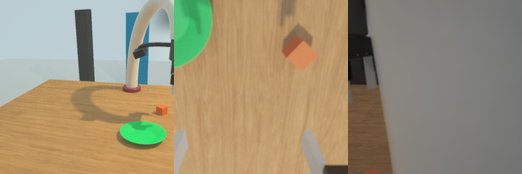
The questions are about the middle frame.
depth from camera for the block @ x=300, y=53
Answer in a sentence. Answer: The camera depth at the block @ x=300, y=53 is 21.9 centimetres.
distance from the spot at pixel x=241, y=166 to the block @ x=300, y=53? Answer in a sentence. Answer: The vector from the spot at pixel x=241, y=166 to the block @ x=300, y=53 has a length of 24.9 centimetres.
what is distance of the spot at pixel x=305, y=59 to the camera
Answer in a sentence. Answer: The distance between the camera and the spot at pixel x=305, y=59 comes out to 22.4 centimetres.
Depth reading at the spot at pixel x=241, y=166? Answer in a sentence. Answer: Measured from the camera, the spot at pixel x=241, y=166 is 34.9 centimetres away.
